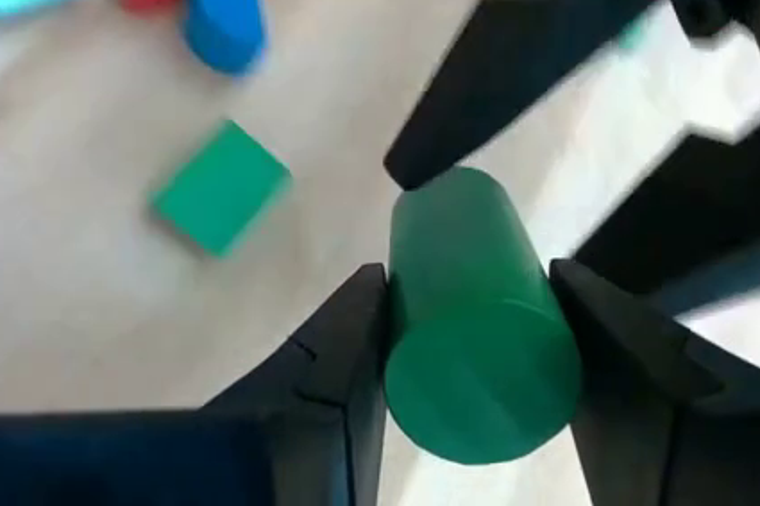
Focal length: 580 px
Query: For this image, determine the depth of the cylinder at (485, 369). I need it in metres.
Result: 0.083
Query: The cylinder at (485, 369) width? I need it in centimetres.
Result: 2.7
